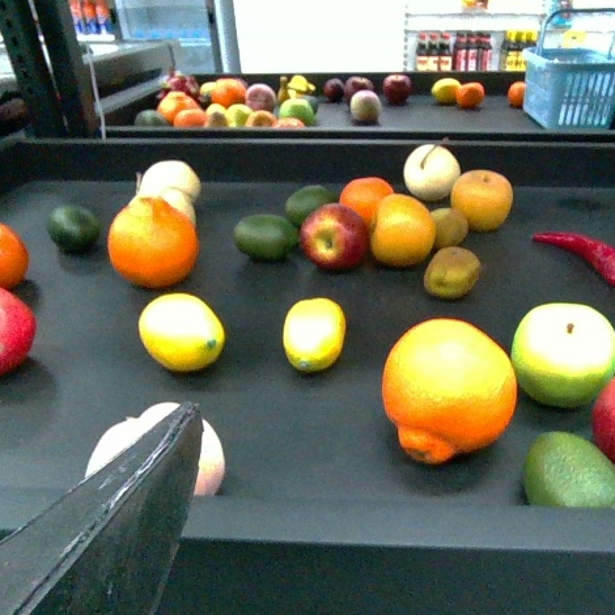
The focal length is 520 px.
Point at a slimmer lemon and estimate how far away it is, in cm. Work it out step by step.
Pixel: (314, 333)
Endpoints: (281, 335), (346, 335)
Apparent span = 346 − 281 = 65 px
Physical span ≈ 6.0 cm
Depth = focal length × physical span ÷ apparent span = 520 × 6.0 ÷ 65 = 48.0 cm
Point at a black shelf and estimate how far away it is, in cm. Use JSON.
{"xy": [340, 432], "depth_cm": 41.6}
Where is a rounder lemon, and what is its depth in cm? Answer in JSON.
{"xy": [179, 333], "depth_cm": 45.3}
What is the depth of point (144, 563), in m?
0.079
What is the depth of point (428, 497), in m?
0.356
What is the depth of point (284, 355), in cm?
50.6
